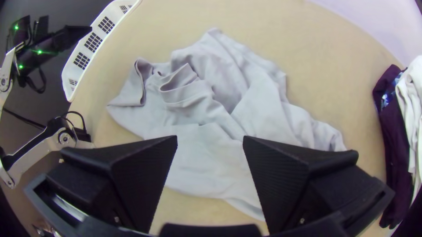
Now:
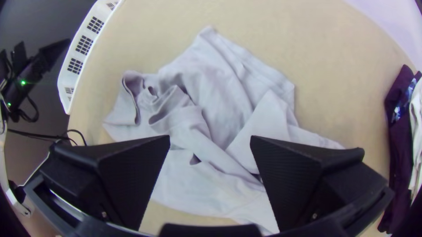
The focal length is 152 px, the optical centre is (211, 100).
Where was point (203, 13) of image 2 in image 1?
[211, 17]
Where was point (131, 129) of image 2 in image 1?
[135, 109]
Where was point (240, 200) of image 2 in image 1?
[236, 181]
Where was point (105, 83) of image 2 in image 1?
[113, 72]
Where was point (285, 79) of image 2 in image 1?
[278, 69]
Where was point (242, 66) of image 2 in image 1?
[242, 58]
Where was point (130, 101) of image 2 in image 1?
[139, 84]
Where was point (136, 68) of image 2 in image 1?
[146, 58]
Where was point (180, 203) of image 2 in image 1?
[174, 185]
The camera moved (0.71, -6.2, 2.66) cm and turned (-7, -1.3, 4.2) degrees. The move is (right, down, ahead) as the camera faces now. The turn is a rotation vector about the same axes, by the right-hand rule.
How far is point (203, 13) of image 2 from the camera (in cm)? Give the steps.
Match in image 1: (211, 17)
Lens distortion: too large to triangulate
Depth ≈ 28.5 cm
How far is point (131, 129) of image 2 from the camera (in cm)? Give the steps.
Match in image 1: (135, 109)
Lens distortion: too large to triangulate
Depth ≈ 27.3 cm
